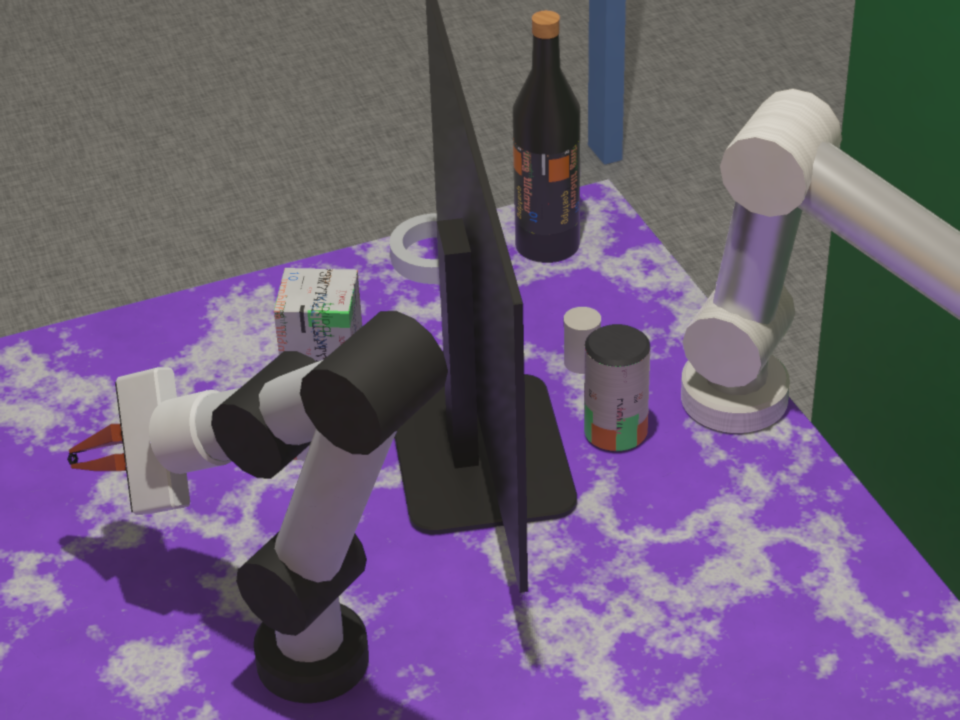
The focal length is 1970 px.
1. From the camera, how far is the bottle @ (546, 153)?
a) 9.88 m b) 4.65 m c) 2.19 m d) 1.03 m
c
2. Quick sanity check: the cylinder @ (576, 335) more than 1 m out from the camera?
a) No b) Yes
b
3. distance from camera to point (249, 689)?
a) 3.64 m b) 1.80 m
b
